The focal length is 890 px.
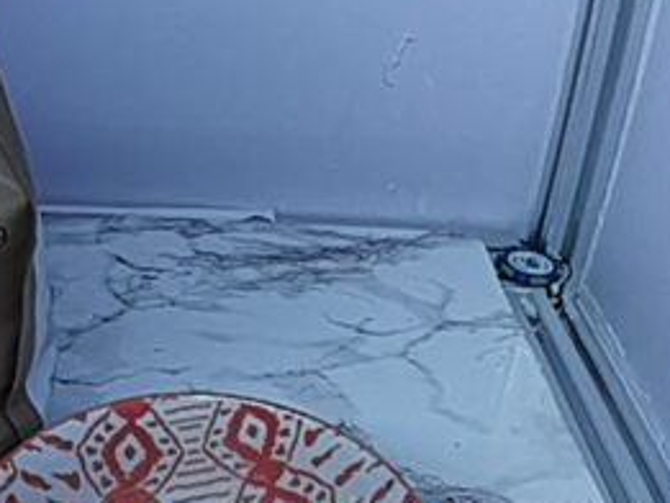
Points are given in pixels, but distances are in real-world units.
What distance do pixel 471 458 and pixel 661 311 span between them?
15.3 cm

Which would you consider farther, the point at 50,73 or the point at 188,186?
the point at 188,186

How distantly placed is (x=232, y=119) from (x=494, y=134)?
148mm

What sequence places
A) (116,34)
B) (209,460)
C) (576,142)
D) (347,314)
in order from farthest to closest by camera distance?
(576,142)
(116,34)
(347,314)
(209,460)

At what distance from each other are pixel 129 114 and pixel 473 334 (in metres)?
0.220

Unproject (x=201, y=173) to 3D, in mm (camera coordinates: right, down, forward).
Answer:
(-75, -44, 492)

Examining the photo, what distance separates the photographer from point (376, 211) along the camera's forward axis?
1.662ft

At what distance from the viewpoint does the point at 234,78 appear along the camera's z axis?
468 mm

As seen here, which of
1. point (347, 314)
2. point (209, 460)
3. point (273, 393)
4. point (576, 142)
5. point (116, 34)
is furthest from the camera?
point (576, 142)

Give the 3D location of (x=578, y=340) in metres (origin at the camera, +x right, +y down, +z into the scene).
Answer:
(0.125, 0.045, 0.440)

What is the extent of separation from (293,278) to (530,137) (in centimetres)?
17.3

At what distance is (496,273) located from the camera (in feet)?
1.489

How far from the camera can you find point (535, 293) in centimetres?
45.8

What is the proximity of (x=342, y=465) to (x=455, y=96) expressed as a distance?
0.945ft

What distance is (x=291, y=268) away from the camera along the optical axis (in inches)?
16.95

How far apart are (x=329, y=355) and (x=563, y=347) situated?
122mm

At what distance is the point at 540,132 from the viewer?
50.0cm

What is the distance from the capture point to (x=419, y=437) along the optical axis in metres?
0.331

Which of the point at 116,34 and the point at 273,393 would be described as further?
the point at 116,34

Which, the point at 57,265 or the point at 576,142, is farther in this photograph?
the point at 576,142

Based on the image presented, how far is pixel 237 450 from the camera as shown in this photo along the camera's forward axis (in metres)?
0.255

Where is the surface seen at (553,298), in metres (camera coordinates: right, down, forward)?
(0.118, 0.026, 0.468)

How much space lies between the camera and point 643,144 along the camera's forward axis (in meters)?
0.445
